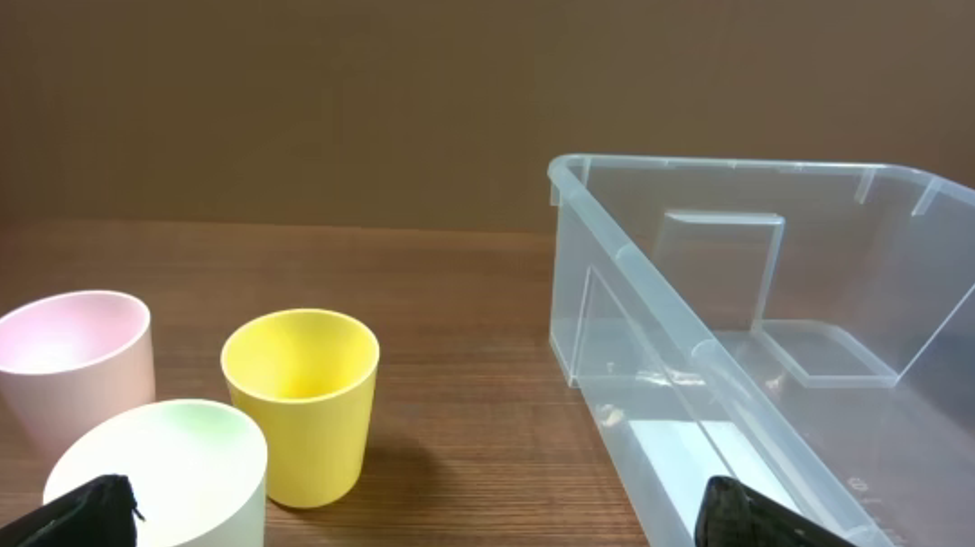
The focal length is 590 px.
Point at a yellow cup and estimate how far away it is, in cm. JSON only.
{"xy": [300, 356], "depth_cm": 32.8}
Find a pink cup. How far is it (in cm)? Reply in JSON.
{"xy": [64, 351], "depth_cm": 31.6}
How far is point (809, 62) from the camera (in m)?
0.55
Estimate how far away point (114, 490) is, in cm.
9.0
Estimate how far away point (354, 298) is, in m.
0.50
